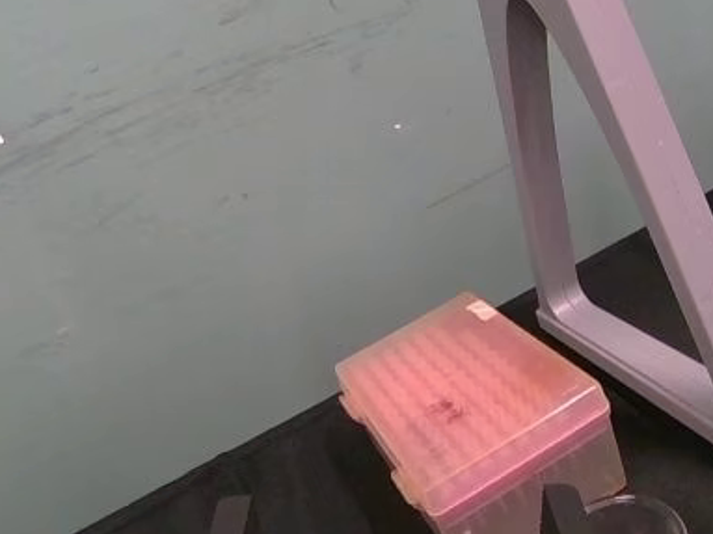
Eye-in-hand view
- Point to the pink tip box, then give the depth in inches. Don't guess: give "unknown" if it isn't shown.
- (479, 425), 11.0 inches
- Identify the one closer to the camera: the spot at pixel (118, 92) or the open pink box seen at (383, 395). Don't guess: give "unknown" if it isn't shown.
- unknown
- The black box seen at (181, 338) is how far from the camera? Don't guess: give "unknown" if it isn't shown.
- unknown
